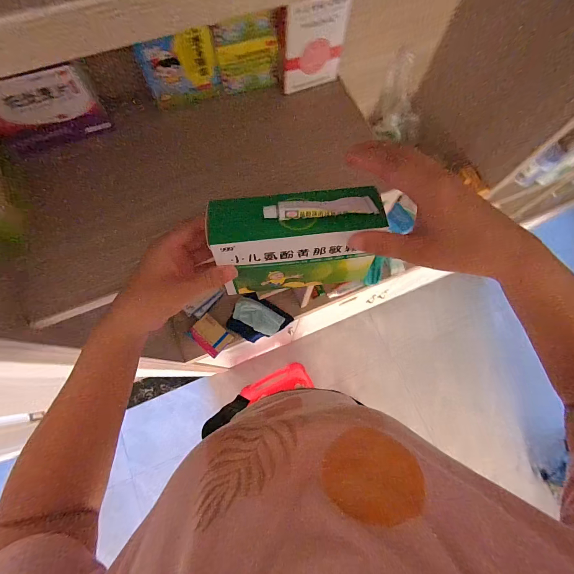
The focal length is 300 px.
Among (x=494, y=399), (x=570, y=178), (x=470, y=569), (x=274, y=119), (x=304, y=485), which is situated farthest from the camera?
(x=494, y=399)

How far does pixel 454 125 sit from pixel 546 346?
559mm

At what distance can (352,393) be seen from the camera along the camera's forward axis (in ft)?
5.88

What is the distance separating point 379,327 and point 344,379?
0.38 meters

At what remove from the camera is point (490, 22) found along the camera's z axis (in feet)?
1.70

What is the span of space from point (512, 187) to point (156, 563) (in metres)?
0.94

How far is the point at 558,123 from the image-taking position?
458mm

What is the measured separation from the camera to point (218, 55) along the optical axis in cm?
39.5

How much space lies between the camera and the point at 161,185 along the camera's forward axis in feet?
1.64

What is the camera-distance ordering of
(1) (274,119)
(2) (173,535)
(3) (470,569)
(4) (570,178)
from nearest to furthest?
(3) (470,569)
(2) (173,535)
(1) (274,119)
(4) (570,178)

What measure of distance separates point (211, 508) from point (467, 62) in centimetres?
80.0

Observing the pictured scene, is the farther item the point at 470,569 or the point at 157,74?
the point at 157,74

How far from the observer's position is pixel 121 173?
459 millimetres

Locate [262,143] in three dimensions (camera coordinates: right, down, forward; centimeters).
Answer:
(-4.2, -24.7, 51.4)

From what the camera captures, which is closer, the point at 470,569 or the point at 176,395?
the point at 470,569

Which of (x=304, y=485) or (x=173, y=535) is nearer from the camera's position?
(x=173, y=535)

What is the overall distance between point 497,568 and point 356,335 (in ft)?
5.64

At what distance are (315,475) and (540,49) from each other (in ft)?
2.21

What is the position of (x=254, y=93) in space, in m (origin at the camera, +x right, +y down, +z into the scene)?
(-0.050, -0.298, 0.459)

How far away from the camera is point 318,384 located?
180.4 cm

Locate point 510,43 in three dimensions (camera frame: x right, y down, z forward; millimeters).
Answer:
(377, -411, 503)

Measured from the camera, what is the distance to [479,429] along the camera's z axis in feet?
5.85

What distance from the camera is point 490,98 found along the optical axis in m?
0.56
